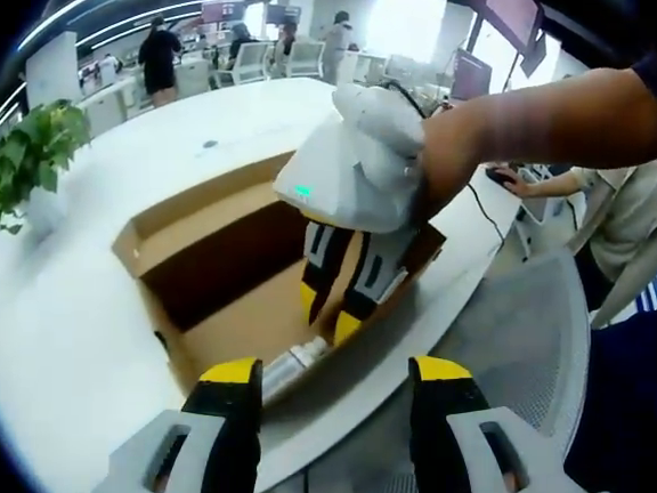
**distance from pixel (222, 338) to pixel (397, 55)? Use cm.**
506.6 cm.

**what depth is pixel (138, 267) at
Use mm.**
193 mm.

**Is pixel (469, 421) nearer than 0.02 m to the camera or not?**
Nope.

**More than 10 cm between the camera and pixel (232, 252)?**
Yep.

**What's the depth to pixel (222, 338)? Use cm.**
23.4 cm.

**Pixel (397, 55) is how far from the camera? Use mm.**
3360 mm.

